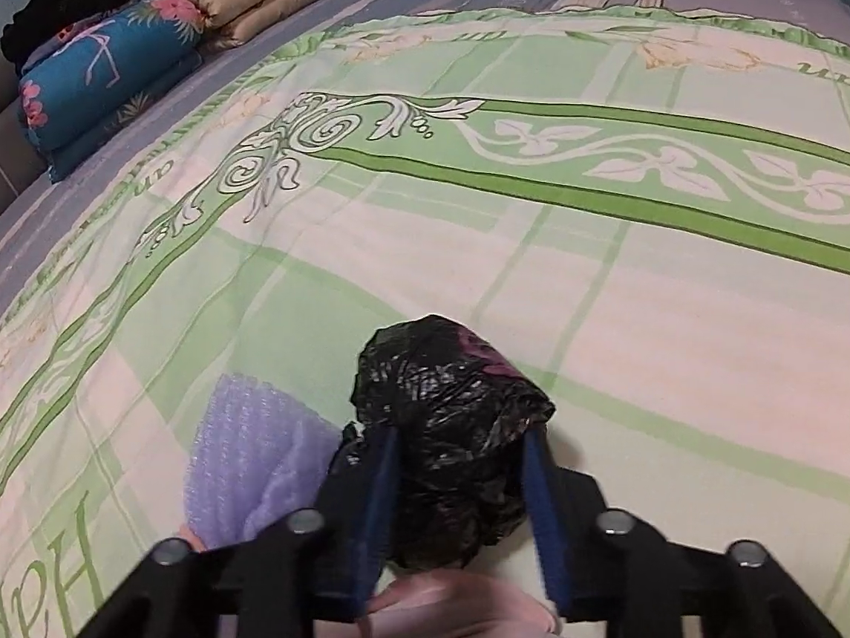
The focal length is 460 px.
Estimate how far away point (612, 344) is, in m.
0.170
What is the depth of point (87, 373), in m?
0.254
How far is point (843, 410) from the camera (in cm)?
11.7
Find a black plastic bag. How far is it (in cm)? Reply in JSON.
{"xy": [459, 404], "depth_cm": 11.6}
